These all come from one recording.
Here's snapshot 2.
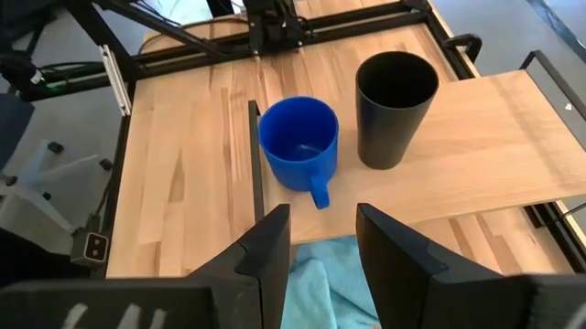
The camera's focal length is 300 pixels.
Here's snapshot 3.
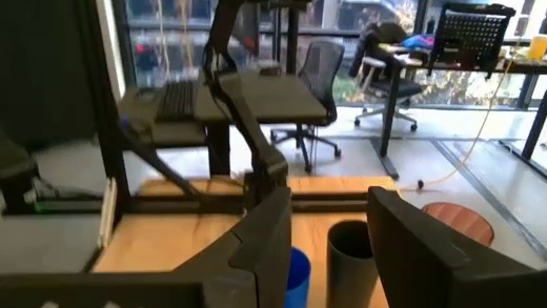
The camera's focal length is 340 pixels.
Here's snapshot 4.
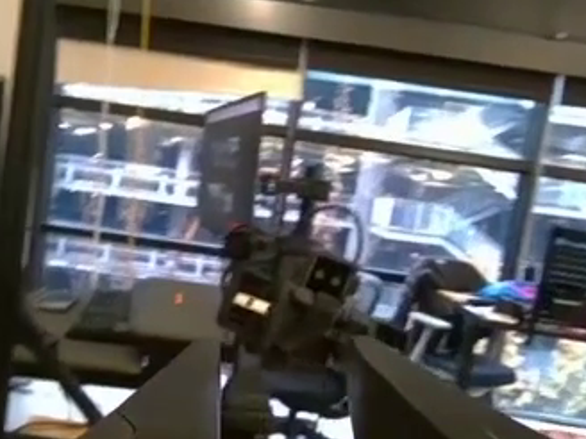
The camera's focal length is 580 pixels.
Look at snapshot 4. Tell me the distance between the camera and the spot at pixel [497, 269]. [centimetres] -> 434.1
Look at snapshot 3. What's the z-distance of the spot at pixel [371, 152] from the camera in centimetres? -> 305.6
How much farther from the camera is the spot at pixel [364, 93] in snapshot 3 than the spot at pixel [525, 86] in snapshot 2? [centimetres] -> 349.7
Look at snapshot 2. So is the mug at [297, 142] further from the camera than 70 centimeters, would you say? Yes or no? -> no
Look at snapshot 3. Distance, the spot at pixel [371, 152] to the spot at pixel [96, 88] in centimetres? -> 263.8
